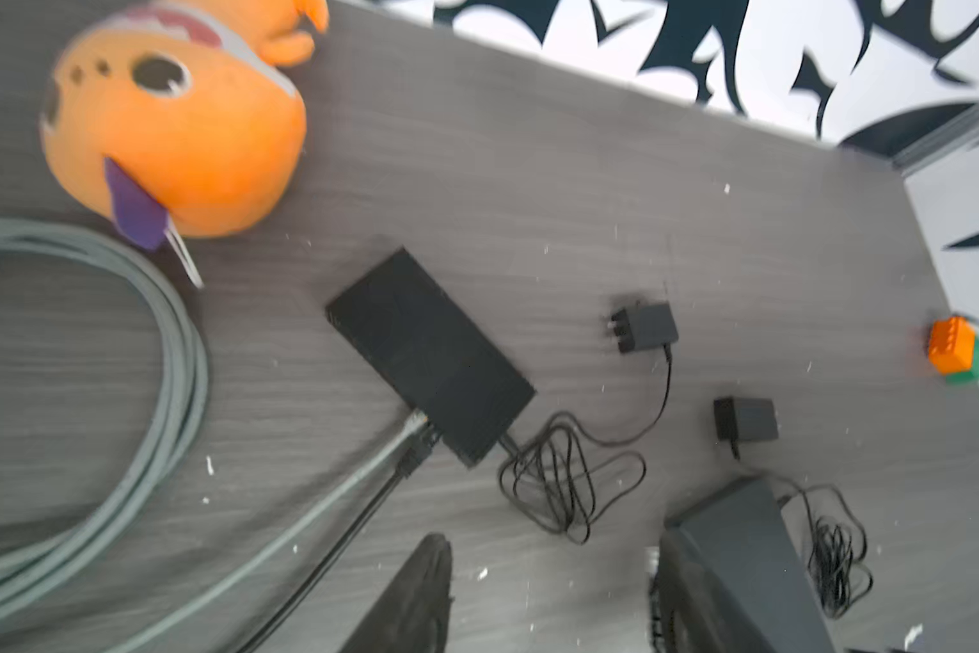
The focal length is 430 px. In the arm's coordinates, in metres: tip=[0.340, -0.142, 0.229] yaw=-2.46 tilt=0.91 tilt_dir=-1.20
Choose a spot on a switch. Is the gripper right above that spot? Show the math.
Switch: at (431, 355)
Going straight down, the gripper lands at: (423, 524)
Gap right in the picture ~ -0.008 m
Gap up in the picture ~ 0.099 m
Picture right, in the arm's axes = (cos(yaw), sin(yaw)) = (cos(-2.46), sin(-2.46)) = (-0.777, -0.630)
Picture up, in the arm's axes = (-sin(yaw), cos(yaw)) = (0.630, -0.777)
Move = gap right * picture right + gap up * picture up = -0.008 * (-0.777, -0.630) + 0.099 * (0.630, -0.777) = (0.069, -0.072) m
Goal = tip + move = (0.340, -0.142) + (0.069, -0.072) = (0.409, -0.214) m
Length of the move = sqrt(0.069**2 + (-0.072)**2) = 0.100 m
Lined up (within 0.02 m)? 0.100 >= 0.02, so no
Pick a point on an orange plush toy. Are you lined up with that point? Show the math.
Orange plush toy: at (175, 120)
Going straight down, the gripper lands at: (423, 524)
Gap right in the picture ~ -0.150 m
Gap up in the picture ~ 0.176 m
Picture right, in the arm's axes = (cos(yaw), sin(yaw)) = (cos(-2.46), sin(-2.46)) = (-0.777, -0.630)
Picture up, in the arm's axes = (-sin(yaw), cos(yaw)) = (0.630, -0.777)
Move = gap right * picture right + gap up * picture up = -0.150 * (-0.777, -0.630) + 0.176 * (0.630, -0.777) = (0.227, -0.042) m
Goal = tip + move = (0.340, -0.142) + (0.227, -0.042) = (0.567, -0.184) m
Length of the move = sqrt(0.227**2 + (-0.042)**2) = 0.231 m
Lined up (within 0.02 m)? 0.231 >= 0.02, so no
